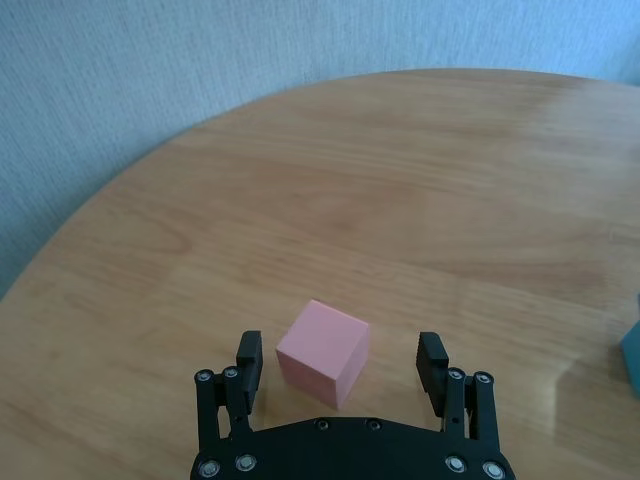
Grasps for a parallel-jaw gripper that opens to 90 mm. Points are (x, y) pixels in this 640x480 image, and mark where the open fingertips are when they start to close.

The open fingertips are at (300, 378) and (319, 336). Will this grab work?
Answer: No

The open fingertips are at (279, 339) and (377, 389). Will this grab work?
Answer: Yes

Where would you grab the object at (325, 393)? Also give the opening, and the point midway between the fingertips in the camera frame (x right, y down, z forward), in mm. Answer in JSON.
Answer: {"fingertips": [[263, 391], [379, 331]], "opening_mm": 62, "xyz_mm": [4, 55, 186]}

